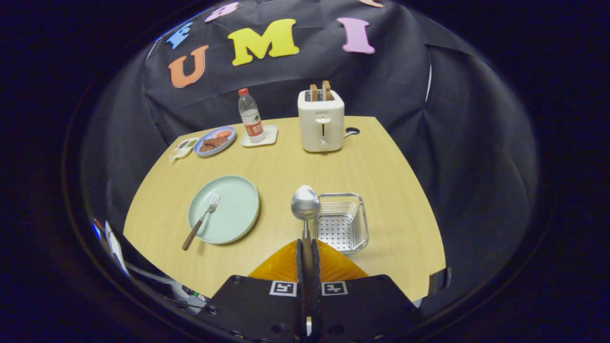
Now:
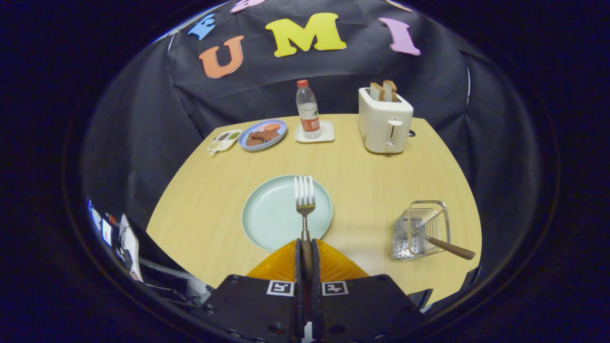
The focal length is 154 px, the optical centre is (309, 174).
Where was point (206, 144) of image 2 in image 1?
[168, 152]
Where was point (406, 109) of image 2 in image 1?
[336, 106]
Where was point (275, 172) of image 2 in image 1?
[220, 175]
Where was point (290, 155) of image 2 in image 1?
[235, 159]
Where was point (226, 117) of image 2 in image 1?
[188, 126]
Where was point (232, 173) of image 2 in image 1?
[187, 178]
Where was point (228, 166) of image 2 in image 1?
[185, 171]
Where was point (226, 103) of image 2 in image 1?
[188, 111]
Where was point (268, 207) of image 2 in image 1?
[210, 206]
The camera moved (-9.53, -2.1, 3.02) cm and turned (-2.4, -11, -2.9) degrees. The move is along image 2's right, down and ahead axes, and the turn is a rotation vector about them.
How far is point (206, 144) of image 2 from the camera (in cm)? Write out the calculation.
Match in image 1: (168, 152)
Lens distortion: too large to triangulate
Depth ≈ 68.3 cm
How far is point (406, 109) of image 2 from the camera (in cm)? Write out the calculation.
Match in image 1: (336, 106)
Lens distortion: too large to triangulate
Depth ≈ 28.8 cm
